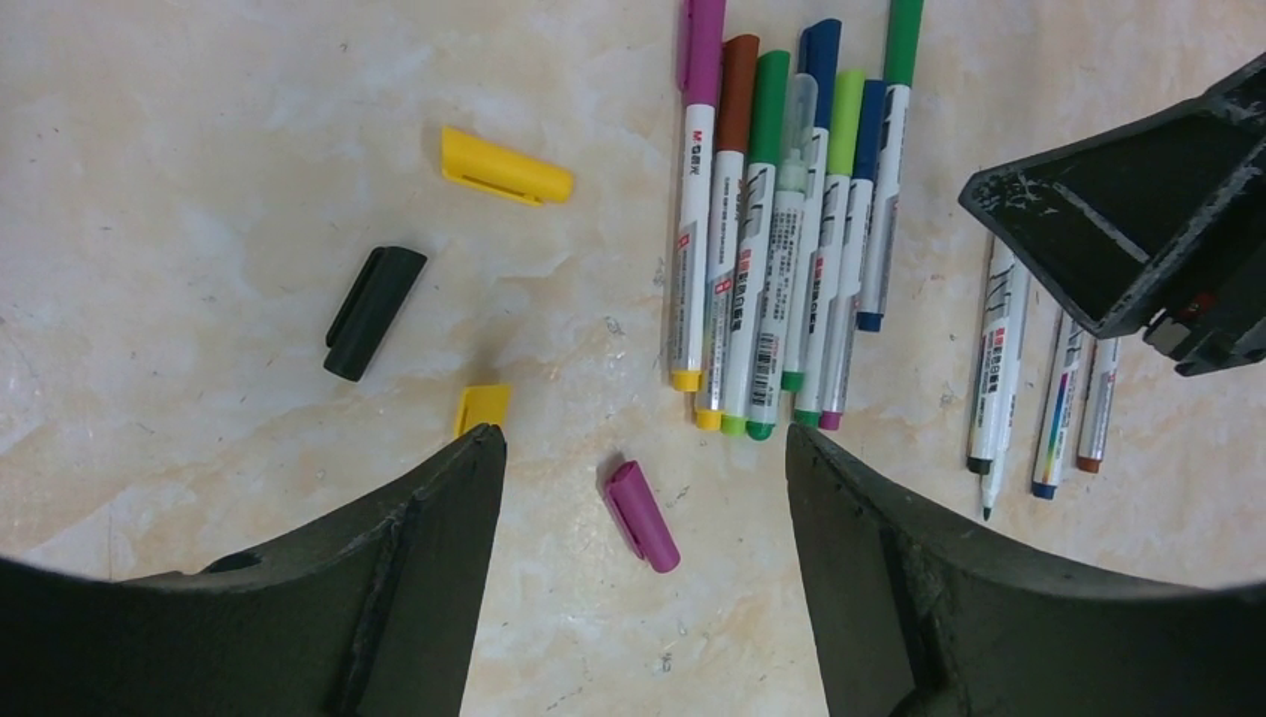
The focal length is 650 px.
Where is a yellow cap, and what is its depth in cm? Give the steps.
Position in the image: (481, 165)
Opposite edges: (442, 151), (567, 197)
Size in the image = √((567 - 442)² + (197 - 151)²) = 133 px
Actual size ≈ 4.0 cm
Depth = focal length · actual size / size in the image = 650 · 4.0 / 133 = 19.5 cm
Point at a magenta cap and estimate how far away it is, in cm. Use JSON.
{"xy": [630, 499], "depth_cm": 22.1}
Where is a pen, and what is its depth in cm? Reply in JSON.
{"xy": [687, 314], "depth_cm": 22.6}
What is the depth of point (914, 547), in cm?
8.0
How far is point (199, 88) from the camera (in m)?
0.171
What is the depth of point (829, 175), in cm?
25.0
